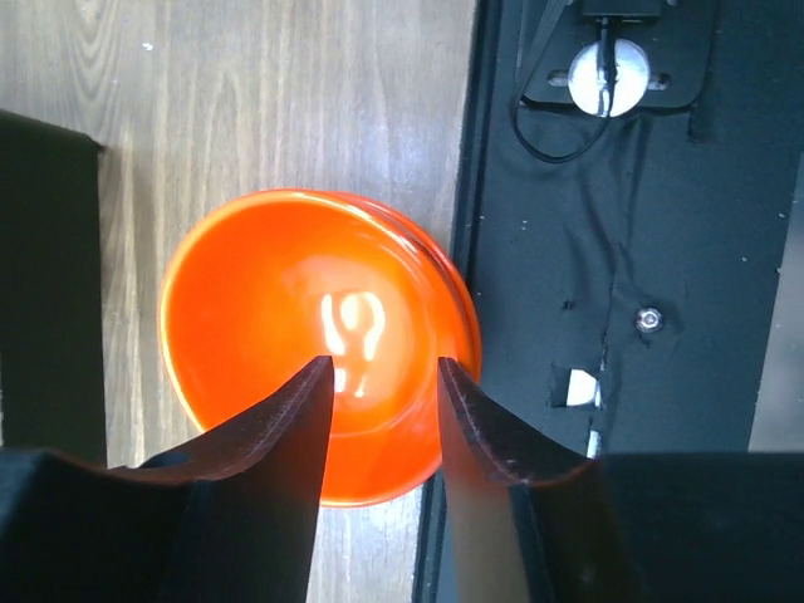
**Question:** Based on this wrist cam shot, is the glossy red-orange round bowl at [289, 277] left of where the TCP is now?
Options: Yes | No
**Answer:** Yes

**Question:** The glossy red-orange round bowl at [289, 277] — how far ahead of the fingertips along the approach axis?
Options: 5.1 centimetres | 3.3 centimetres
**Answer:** 5.1 centimetres

